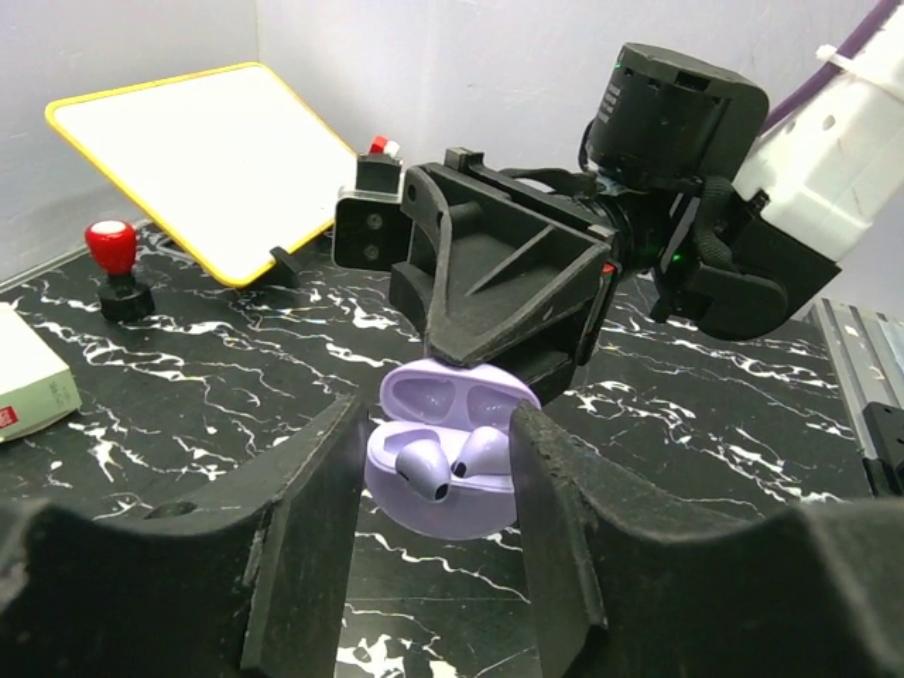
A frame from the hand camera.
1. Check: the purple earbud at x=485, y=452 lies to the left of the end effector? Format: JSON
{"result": false}
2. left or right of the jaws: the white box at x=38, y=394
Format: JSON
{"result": "left"}
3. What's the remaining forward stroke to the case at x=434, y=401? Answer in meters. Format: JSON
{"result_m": 0.012}
